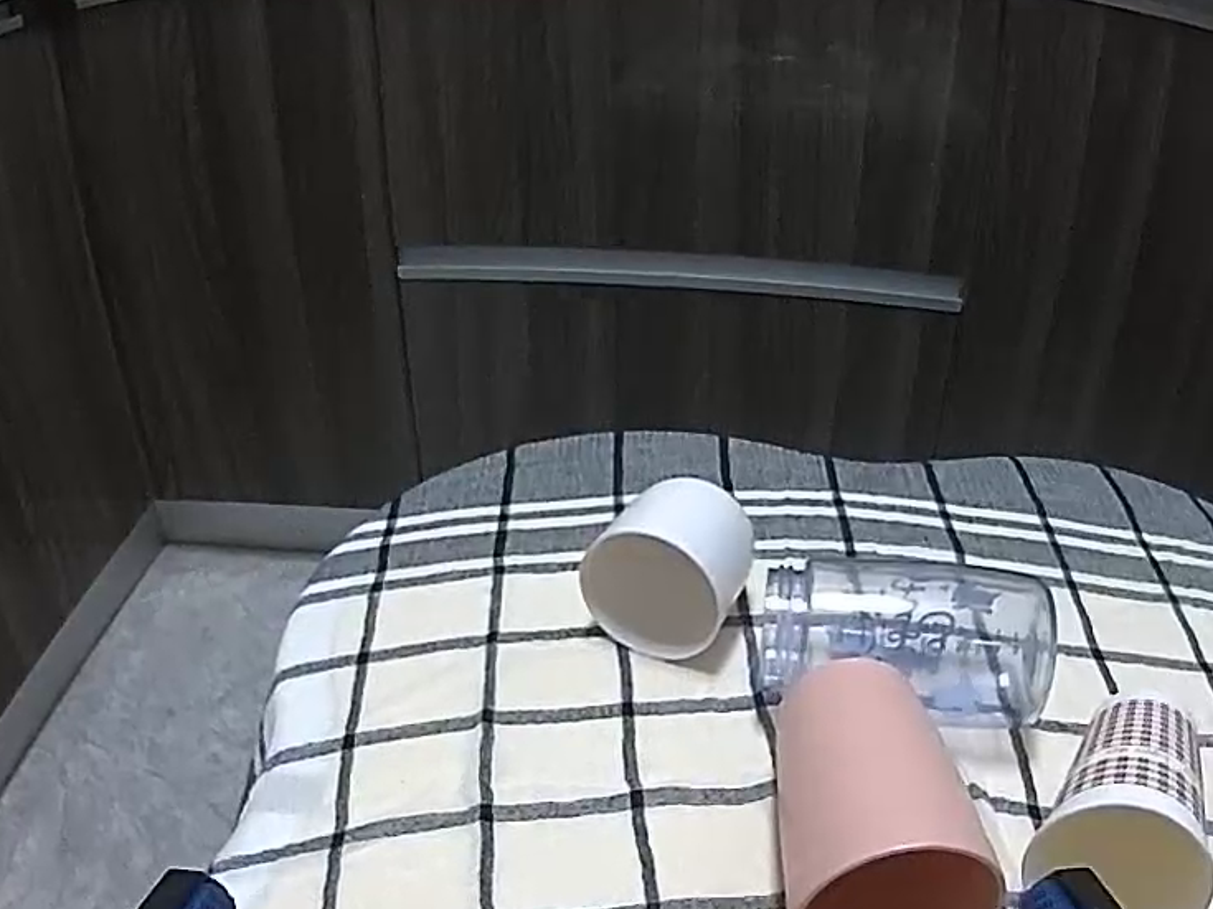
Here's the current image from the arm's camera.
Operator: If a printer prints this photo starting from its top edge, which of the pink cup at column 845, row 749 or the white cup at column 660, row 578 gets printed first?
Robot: The white cup
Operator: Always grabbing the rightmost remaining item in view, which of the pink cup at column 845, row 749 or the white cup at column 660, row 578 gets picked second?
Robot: The white cup
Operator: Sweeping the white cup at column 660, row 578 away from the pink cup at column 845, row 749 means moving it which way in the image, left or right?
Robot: Left
